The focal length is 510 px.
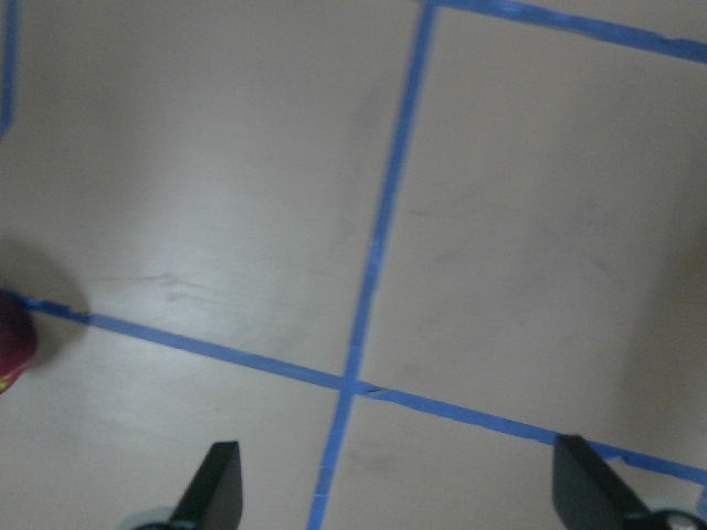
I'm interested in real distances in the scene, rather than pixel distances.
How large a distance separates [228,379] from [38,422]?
0.146 metres

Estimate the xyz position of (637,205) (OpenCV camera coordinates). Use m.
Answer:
(0.160, -0.034, 0.291)

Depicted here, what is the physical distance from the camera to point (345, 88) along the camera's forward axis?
29.4 centimetres

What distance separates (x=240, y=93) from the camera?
11.83 inches

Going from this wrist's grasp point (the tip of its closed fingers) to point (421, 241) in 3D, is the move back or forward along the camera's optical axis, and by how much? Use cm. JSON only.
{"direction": "forward", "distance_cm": 14.7}

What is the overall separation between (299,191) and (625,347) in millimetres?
217

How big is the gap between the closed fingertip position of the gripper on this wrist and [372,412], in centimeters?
17.7

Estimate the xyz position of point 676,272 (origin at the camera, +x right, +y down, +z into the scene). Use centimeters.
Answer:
(18.6, 0.4, 29.6)

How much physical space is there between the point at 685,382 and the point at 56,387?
1.339ft

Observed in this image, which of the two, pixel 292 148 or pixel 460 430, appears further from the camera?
pixel 460 430

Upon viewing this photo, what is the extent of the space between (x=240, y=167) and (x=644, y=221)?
237 mm

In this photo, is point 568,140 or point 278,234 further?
point 278,234

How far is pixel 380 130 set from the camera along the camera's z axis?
0.297 m

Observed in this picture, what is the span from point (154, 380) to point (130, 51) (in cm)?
20.8

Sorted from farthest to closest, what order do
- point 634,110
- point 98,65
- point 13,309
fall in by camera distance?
point 13,309
point 98,65
point 634,110

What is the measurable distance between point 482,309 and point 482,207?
62 millimetres

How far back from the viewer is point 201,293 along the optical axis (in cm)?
32.8

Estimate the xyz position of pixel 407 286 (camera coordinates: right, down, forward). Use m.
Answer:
(0.031, 0.013, 0.314)

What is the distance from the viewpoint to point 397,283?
1.031 ft

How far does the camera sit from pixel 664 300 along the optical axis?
301 mm

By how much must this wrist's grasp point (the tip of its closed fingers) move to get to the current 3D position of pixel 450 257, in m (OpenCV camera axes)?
(0.045, -0.062, 0.148)

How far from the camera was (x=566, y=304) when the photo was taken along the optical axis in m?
0.307

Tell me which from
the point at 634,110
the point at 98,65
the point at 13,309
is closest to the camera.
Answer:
the point at 634,110

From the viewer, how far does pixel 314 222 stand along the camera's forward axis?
12.27 inches

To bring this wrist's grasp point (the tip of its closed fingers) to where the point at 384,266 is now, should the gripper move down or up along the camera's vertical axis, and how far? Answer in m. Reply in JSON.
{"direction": "up", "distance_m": 0.057}

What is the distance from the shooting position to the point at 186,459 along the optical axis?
355 millimetres

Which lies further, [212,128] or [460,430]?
[460,430]
